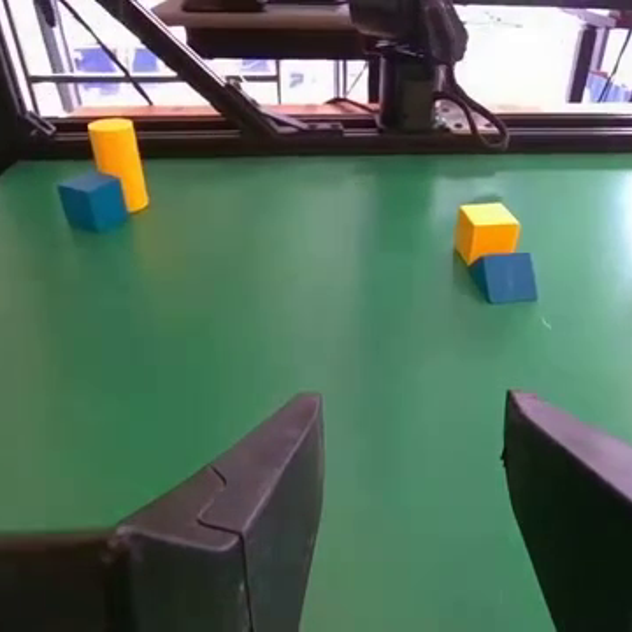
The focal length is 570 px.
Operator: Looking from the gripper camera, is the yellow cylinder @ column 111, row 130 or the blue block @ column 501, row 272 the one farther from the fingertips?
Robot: the yellow cylinder
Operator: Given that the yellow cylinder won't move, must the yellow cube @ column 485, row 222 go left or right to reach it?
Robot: left
